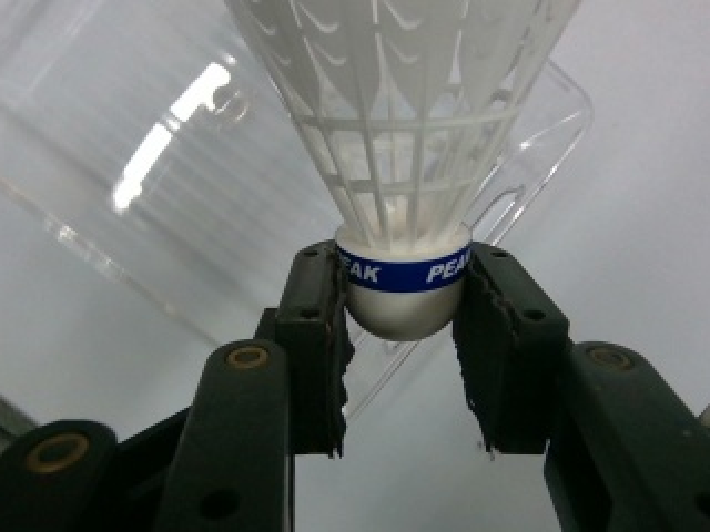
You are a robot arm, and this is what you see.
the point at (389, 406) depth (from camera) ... 26.2 cm
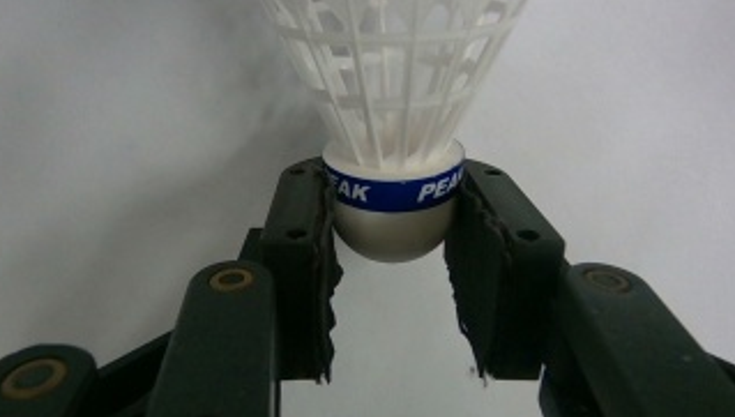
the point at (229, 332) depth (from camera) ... 5.8 cm
